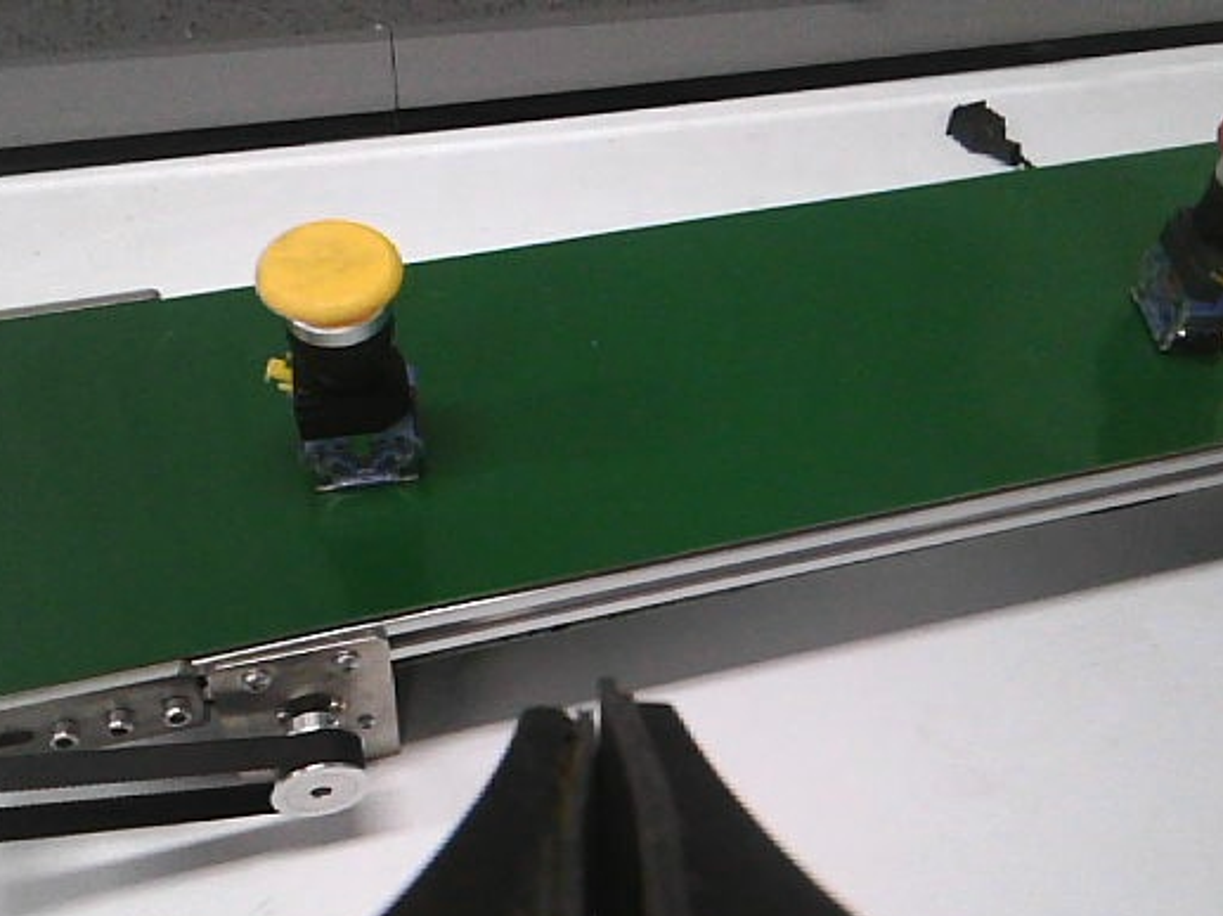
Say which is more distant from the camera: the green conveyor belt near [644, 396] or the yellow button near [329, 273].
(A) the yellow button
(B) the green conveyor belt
(B) the green conveyor belt
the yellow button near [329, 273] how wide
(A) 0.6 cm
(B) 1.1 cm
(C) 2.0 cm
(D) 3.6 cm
(D) 3.6 cm
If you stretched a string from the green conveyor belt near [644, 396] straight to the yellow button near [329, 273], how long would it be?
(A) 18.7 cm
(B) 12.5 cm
(B) 12.5 cm
